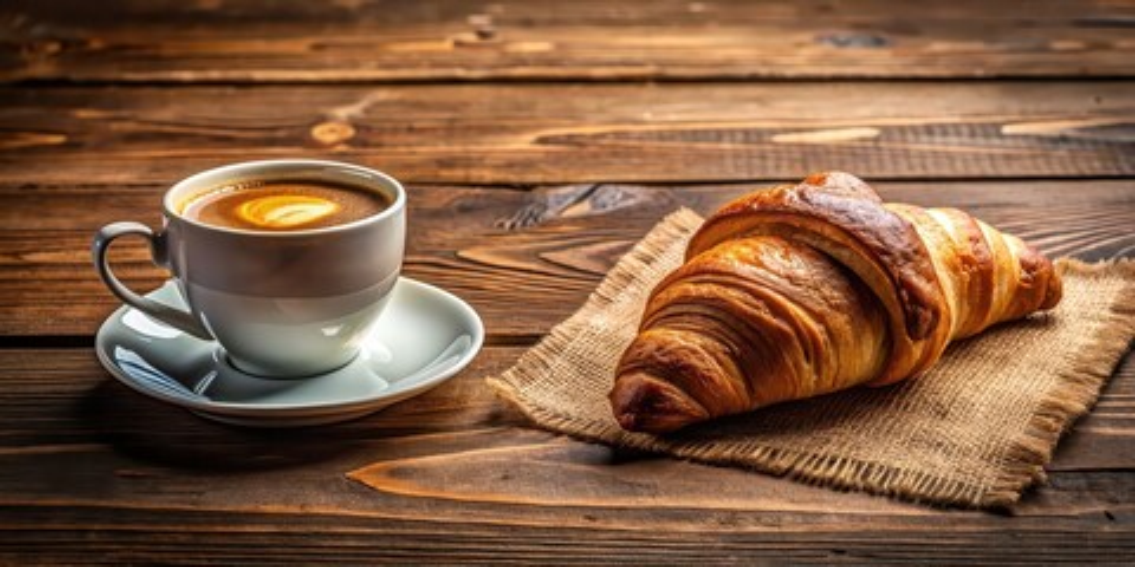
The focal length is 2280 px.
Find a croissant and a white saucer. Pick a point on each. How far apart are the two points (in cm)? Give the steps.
Croissant: pixel (819, 301), depth ≈ 82.6 cm
White saucer: pixel (318, 400), depth ≈ 82.6 cm
Gap in the image plane ≈ 18.5 cm
Depth gap = 82.6 − 82.6 = 0.0 cm
Distance = √(gap in the image plane² + depth gap²) = √(18.5² + 0.0²) = 18.5 cm
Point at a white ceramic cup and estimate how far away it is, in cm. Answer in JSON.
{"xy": [273, 272], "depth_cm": 81.6}
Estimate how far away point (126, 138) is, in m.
1.184
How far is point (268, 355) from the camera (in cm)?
83.8
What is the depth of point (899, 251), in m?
0.828
